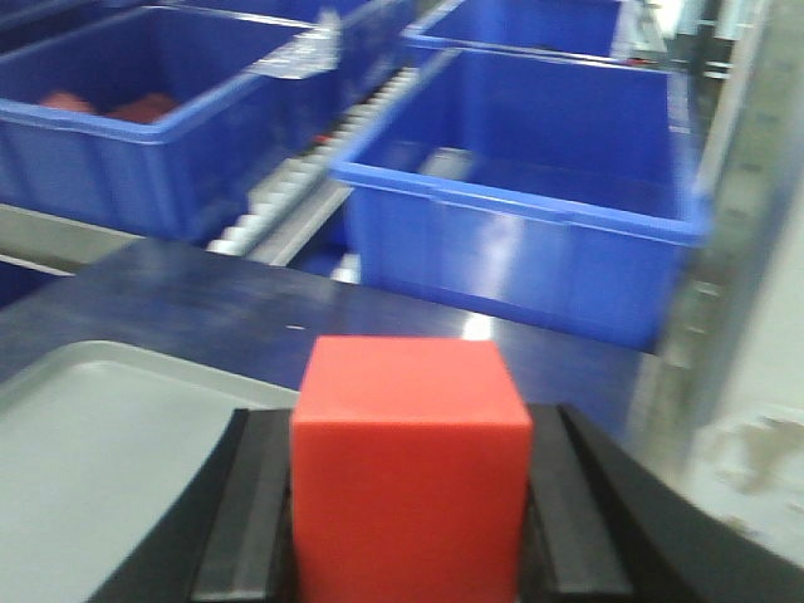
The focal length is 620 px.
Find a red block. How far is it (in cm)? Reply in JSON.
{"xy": [407, 484], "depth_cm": 8.8}
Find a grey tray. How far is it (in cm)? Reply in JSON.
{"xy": [88, 440], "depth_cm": 46.2}
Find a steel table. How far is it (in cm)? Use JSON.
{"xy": [189, 297], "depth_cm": 64.0}
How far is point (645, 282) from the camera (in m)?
0.581
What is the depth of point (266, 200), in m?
0.872
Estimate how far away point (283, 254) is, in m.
0.748
